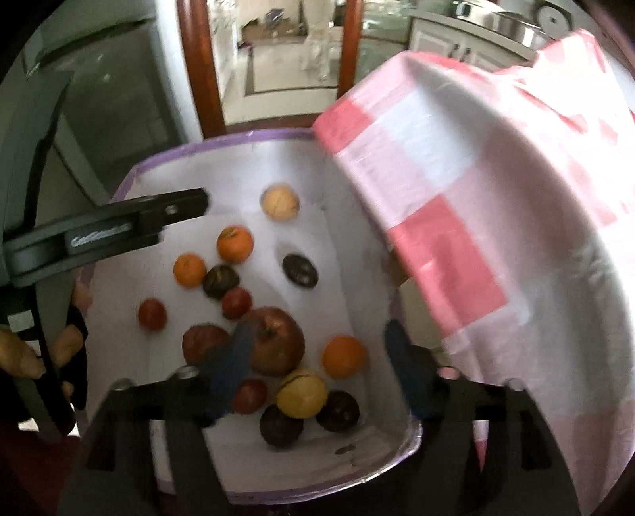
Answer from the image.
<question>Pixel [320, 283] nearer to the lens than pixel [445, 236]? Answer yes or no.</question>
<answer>No</answer>
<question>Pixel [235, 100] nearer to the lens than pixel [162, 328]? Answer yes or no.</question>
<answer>No</answer>
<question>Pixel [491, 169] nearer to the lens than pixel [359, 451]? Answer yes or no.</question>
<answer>Yes</answer>
